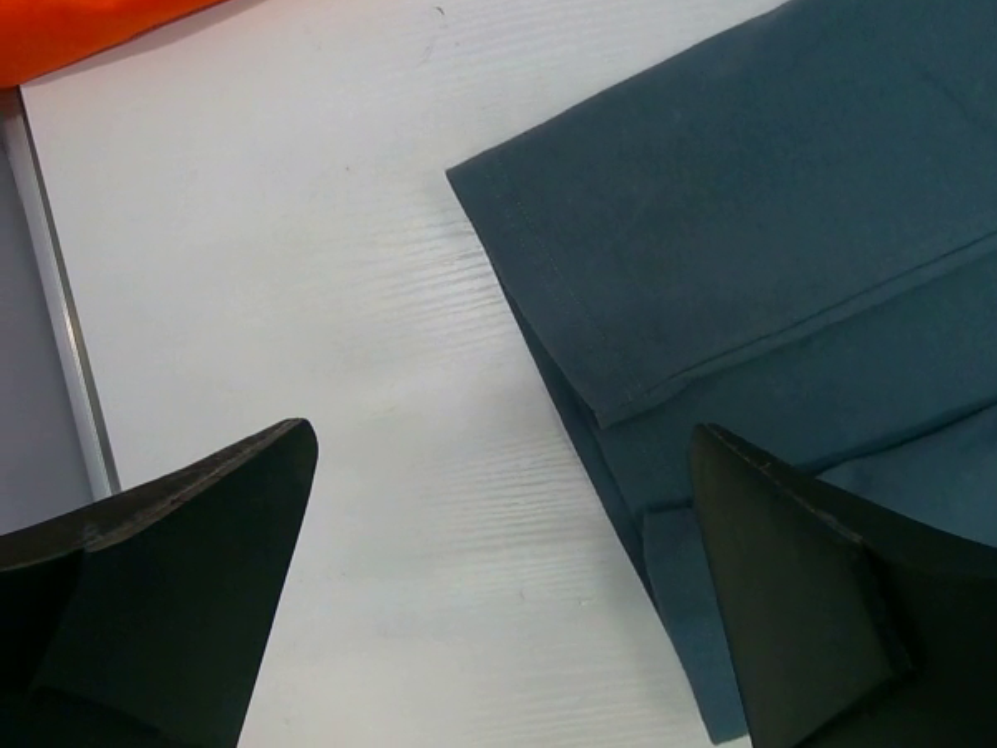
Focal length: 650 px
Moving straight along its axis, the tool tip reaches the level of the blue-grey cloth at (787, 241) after 4.1 in.
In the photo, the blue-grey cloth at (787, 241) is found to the right of the gripper.
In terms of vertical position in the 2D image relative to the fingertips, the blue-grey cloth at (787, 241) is further up.
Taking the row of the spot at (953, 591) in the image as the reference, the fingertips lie above it.
